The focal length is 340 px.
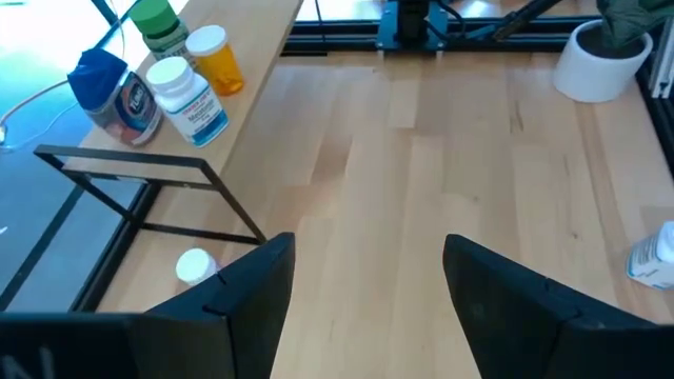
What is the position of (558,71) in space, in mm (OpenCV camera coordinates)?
(337, -187, 520)

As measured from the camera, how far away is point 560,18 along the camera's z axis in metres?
0.572

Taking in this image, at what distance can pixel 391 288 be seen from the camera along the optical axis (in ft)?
1.320

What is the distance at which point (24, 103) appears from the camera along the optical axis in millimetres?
2071

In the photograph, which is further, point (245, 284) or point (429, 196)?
point (429, 196)

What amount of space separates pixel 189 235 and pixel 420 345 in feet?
1.103

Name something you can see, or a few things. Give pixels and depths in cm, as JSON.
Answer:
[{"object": "blue bottle", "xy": [105, 90], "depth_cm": 32.0}]

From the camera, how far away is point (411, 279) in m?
0.405

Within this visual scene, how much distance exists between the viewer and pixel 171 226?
48.7 cm

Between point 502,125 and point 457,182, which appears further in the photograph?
point 502,125

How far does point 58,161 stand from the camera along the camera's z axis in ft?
1.176

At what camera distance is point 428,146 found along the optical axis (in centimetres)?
50.5

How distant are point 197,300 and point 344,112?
1.722 ft

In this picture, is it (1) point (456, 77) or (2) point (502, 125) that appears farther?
(1) point (456, 77)

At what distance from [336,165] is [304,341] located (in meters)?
0.245

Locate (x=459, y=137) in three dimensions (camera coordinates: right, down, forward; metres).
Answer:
(0.178, -0.082, 0.506)

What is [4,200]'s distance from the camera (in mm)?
1625

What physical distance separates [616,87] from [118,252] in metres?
0.743
